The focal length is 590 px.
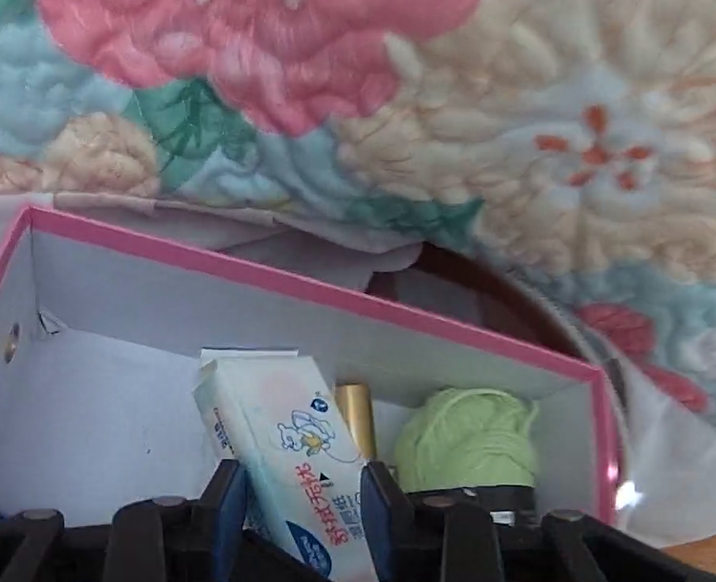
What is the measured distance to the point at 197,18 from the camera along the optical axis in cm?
18.9

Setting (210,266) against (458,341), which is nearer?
(210,266)

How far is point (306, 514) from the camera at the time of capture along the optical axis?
146 millimetres

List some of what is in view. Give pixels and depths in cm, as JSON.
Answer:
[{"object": "pink box", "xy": [295, 302], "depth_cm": 24.4}, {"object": "tissue pack", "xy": [287, 464], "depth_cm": 15.3}]

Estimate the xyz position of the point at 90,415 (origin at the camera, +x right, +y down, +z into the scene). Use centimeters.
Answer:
(-13.2, 6.1, 26.7)

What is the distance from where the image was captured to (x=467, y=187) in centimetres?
21.1

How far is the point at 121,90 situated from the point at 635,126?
18.1cm

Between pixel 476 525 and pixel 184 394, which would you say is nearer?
pixel 476 525

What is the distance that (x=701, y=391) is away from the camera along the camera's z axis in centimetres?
26.9

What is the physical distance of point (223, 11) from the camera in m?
0.19

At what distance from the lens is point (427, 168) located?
20.7 cm

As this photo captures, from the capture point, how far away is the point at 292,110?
0.677ft

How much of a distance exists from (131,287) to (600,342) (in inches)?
8.96

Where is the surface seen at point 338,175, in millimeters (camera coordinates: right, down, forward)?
(-7, -44, 225)

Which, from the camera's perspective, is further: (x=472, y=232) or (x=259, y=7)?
(x=472, y=232)

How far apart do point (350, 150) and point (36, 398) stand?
19.2 centimetres

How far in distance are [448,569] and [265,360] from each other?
107 millimetres

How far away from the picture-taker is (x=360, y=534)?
0.493ft
